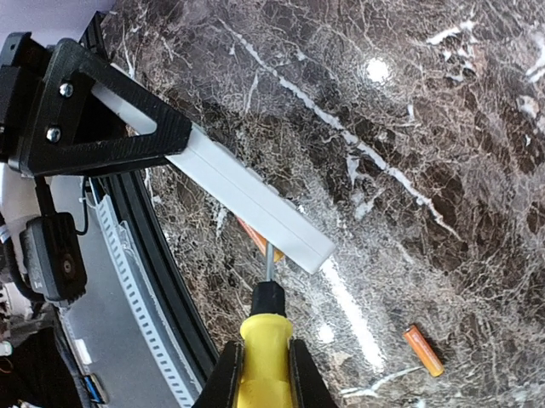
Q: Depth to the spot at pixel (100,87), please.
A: 12.0 cm
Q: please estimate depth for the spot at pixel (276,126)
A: 22.1 cm
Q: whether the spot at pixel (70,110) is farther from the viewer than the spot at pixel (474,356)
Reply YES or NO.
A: NO
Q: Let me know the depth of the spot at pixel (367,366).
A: 18.9 cm
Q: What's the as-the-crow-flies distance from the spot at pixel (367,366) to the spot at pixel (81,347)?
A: 58.1 cm
